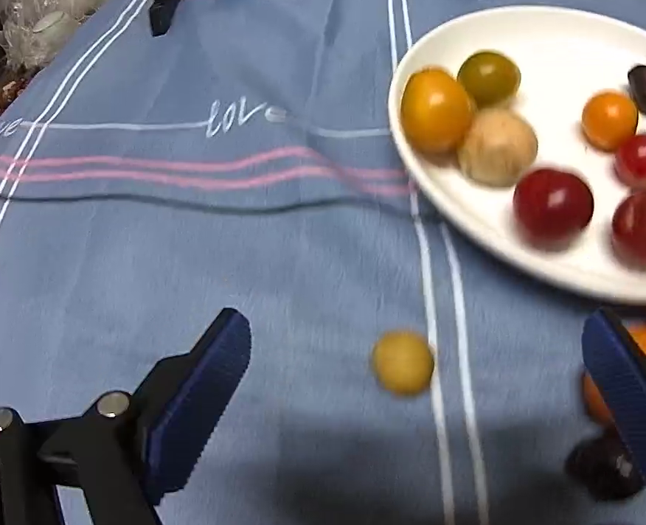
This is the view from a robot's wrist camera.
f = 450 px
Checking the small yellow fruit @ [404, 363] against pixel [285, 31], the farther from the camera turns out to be pixel [285, 31].
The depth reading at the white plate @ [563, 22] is 27.6 centimeters.
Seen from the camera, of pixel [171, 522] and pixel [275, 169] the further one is pixel [275, 169].
